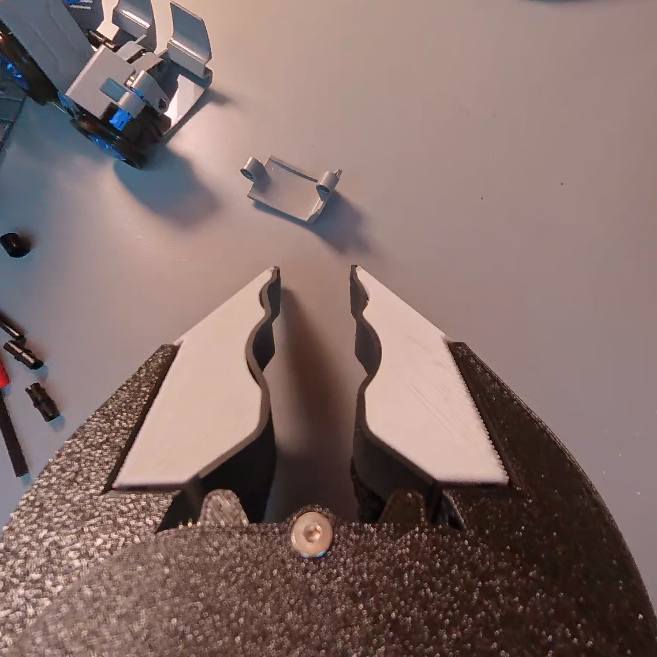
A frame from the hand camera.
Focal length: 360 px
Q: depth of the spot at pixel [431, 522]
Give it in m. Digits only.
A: 0.069
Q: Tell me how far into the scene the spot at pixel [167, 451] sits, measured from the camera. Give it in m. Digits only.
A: 0.069
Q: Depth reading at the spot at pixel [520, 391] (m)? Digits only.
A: 0.150
